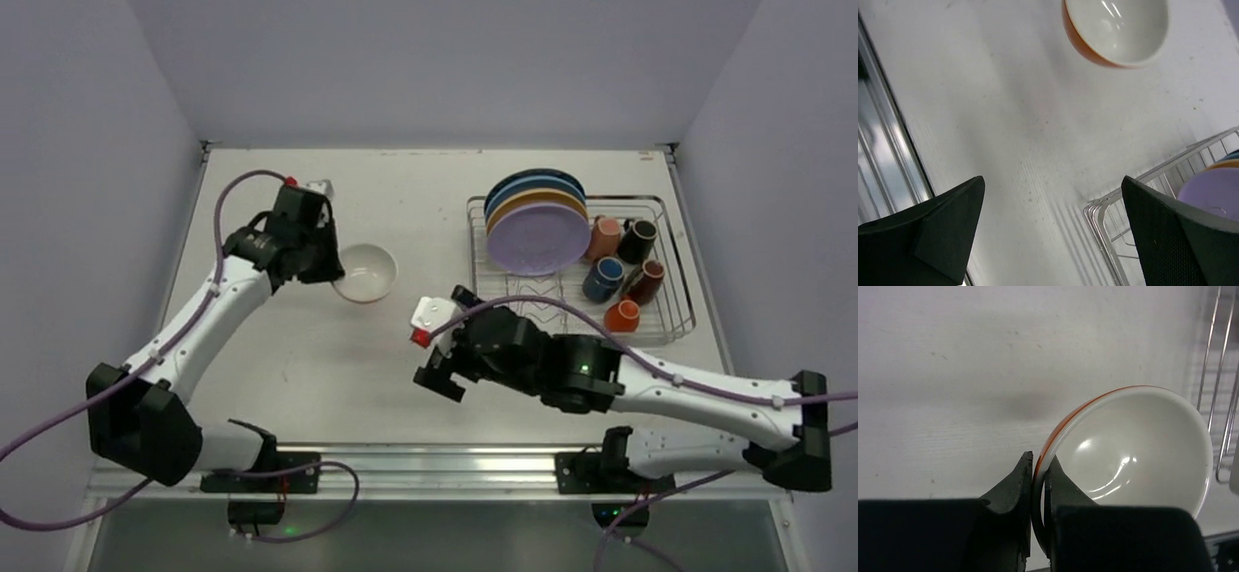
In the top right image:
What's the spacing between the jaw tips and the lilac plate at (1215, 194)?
12.3 inches
